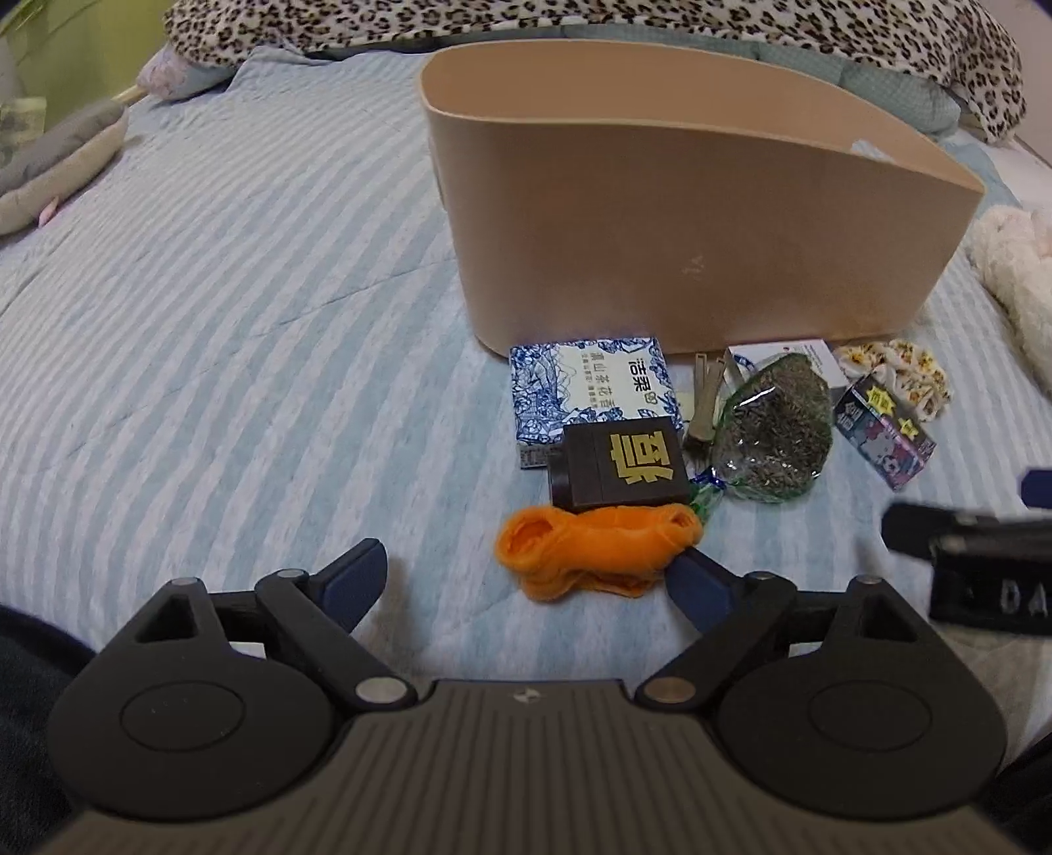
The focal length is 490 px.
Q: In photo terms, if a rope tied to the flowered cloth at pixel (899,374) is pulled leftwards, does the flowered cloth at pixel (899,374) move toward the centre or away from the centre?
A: Toward the centre.
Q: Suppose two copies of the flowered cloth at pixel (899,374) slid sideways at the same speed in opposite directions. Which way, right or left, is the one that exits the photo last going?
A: Left.
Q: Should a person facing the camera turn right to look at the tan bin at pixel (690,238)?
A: No.
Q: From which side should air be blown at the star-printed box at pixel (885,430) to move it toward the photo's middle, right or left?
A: Right.
